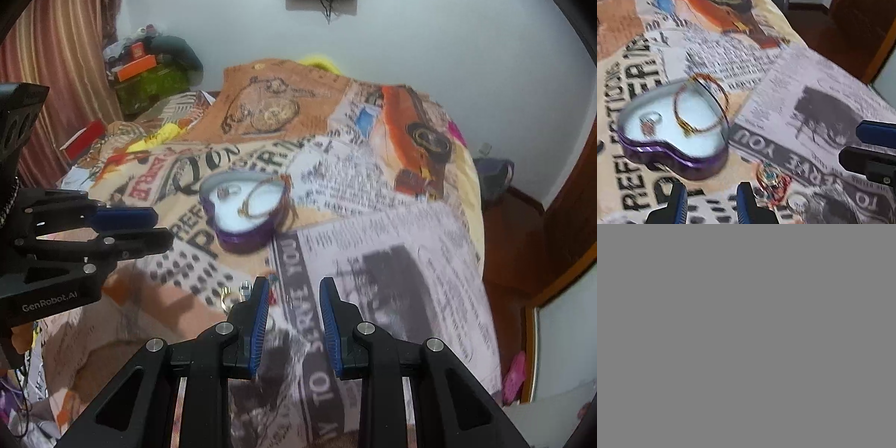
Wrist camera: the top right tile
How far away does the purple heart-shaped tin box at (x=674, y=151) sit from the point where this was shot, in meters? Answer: Looks like 0.187 m.
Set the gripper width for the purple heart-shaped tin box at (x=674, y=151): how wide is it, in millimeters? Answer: Best guess: 97 mm.
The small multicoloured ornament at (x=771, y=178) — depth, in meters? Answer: Around 0.208 m.
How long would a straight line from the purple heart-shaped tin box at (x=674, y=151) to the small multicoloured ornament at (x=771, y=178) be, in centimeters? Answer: Just about 9.0 cm.
